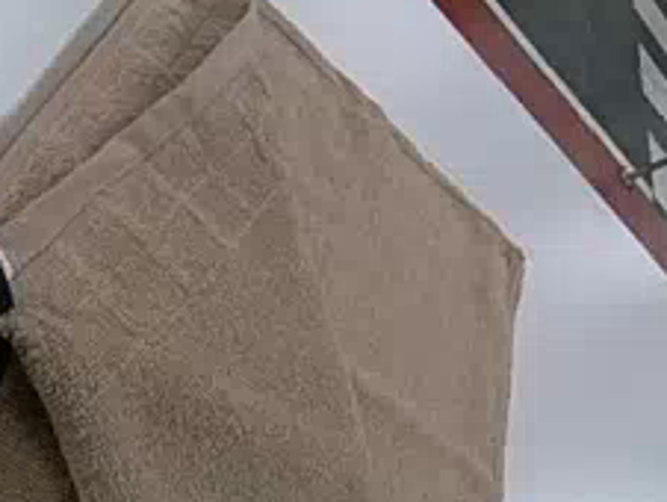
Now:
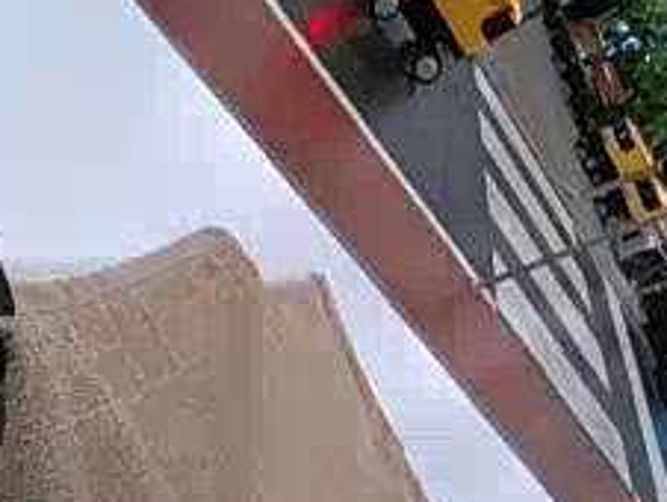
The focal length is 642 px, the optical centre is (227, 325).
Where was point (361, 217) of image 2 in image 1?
hidden
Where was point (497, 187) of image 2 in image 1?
[653, 62]
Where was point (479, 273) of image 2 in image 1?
[632, 160]
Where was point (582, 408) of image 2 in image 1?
out of view
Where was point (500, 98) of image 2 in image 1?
out of view
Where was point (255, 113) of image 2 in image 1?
hidden
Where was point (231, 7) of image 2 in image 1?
out of view
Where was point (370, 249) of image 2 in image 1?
hidden
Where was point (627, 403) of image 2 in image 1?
out of view
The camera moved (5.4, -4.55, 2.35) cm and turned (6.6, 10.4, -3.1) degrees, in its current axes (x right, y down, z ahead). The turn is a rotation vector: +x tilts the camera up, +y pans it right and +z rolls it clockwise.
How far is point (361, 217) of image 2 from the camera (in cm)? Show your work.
In image 1: hidden, so can't triangulate
Depth ≈ 266.4 cm
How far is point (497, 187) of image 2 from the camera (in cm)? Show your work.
In image 1: (653, 62)
Lens distortion: small
Corrected for the turn = (653, 62) rotated by (-6.6, -10.4, 3.1) degrees = (500, 182)
Parallax in y = 182 - 187 = -5 px, too small to triangulate
Depth ≈ 490.7 cm
